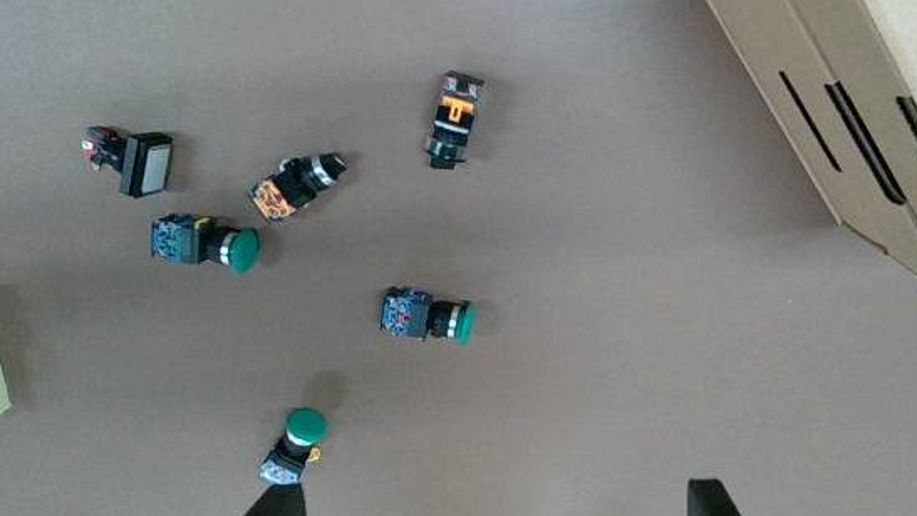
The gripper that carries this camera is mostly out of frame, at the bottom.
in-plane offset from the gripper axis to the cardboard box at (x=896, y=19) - Right: 165 mm and up: 147 mm.
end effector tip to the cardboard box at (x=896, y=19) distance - 256 mm.
